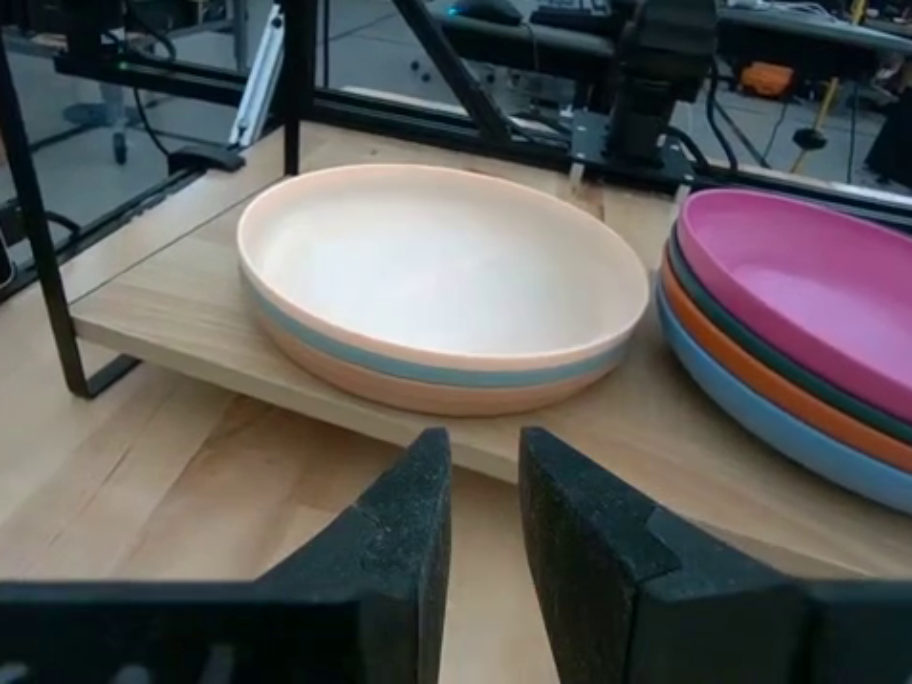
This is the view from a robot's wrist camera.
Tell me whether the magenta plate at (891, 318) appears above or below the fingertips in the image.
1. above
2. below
1
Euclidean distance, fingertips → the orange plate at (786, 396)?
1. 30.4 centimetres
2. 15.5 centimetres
2
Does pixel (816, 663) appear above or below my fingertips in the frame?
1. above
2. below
2
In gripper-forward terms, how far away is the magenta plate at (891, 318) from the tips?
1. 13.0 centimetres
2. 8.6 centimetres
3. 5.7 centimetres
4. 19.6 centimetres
4
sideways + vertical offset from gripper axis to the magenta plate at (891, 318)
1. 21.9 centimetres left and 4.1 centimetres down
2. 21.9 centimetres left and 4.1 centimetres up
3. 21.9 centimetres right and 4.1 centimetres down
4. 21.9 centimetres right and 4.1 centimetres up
3
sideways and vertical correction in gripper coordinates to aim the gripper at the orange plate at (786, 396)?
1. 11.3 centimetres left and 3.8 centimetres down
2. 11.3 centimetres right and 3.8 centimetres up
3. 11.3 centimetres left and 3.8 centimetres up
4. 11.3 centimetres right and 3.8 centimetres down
4
